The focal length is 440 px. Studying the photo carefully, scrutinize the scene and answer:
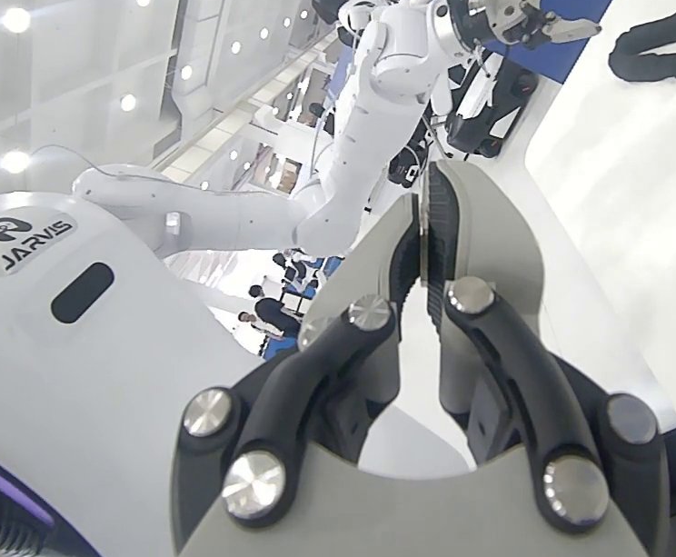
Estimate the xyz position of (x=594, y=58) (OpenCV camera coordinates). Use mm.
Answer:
(412, -346, 605)

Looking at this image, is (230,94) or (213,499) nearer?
(213,499)

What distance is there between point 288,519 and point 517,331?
48 mm

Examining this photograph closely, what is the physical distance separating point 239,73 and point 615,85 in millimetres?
6254

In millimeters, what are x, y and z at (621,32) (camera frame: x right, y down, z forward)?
(426, -363, 551)

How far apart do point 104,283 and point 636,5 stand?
76.2 cm

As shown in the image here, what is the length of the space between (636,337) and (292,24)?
22.017 feet

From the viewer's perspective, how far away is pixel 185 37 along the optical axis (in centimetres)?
496.4

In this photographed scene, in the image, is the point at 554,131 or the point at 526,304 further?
the point at 554,131

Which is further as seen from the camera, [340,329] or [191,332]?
[191,332]

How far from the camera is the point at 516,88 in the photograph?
158.9cm

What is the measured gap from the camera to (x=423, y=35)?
1.585 feet

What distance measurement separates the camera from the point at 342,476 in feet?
0.224

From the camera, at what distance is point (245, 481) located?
6.6cm

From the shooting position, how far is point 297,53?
607.7cm

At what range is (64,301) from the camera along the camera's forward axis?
14.87 inches

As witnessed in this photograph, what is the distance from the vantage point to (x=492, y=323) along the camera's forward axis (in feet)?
0.273

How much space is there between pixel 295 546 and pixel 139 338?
38.4 cm

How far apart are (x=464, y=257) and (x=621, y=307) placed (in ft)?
1.281

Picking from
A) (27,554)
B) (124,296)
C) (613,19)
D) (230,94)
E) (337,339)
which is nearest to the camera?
(337,339)

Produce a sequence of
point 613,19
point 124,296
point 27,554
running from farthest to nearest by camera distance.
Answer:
point 613,19 > point 124,296 > point 27,554

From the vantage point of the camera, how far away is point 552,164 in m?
0.613

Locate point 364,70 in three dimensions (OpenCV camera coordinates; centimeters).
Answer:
(3.3, -25.9, 51.8)
